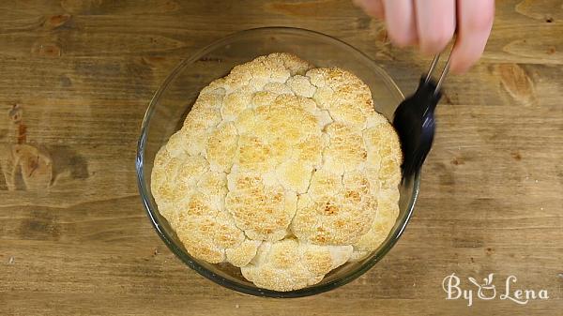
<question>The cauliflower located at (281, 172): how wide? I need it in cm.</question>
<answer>18.8 cm.</answer>
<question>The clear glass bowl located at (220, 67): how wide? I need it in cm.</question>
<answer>22.7 cm.</answer>
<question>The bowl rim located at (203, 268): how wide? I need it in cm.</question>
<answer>21.6 cm.</answer>
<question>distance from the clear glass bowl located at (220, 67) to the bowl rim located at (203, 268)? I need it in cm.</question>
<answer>17.9 cm.</answer>
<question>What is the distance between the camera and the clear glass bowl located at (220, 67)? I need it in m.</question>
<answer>0.805 m.</answer>
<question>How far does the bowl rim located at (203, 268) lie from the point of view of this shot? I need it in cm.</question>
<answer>73.3 cm.</answer>
